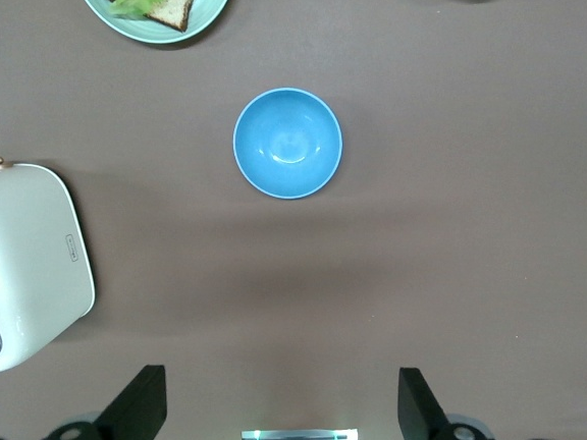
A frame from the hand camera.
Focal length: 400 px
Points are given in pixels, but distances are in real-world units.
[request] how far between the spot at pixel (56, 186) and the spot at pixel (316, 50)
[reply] 39.3cm
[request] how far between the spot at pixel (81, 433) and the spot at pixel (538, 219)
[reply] 61.2cm
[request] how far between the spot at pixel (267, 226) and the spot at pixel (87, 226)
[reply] 26.3cm
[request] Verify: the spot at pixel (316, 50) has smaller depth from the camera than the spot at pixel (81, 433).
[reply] no
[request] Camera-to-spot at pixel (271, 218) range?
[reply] 56.9cm
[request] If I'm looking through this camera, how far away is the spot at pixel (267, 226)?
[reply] 57.3cm
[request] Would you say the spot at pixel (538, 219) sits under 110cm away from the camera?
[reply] yes
